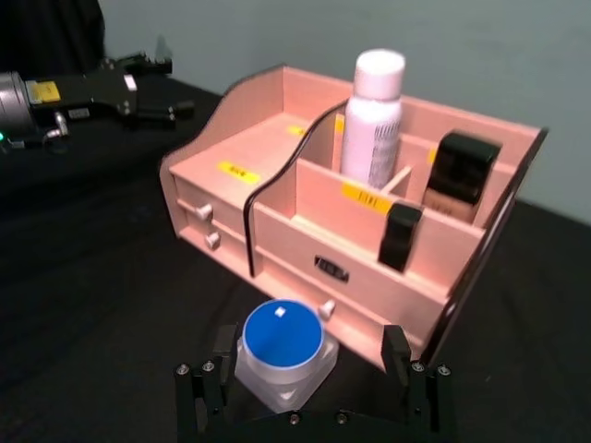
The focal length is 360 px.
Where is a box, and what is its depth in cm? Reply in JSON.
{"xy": [257, 194], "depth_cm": 29.2}
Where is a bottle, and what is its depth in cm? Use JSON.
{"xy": [374, 106], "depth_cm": 26.3}
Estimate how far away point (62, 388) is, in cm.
26.7
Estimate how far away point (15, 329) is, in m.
0.304
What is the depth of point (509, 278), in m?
0.348
